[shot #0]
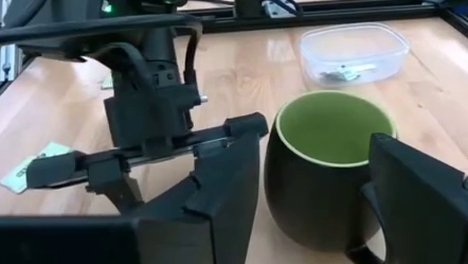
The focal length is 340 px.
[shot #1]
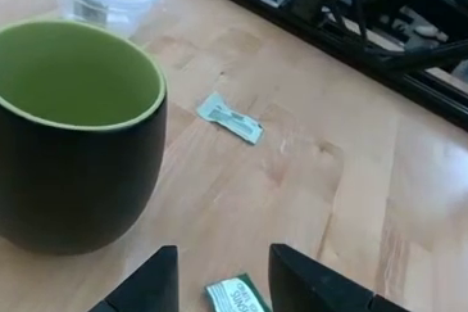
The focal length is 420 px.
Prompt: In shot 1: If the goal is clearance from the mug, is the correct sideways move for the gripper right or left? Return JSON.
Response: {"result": "right"}

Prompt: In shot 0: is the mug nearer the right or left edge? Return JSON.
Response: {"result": "right"}

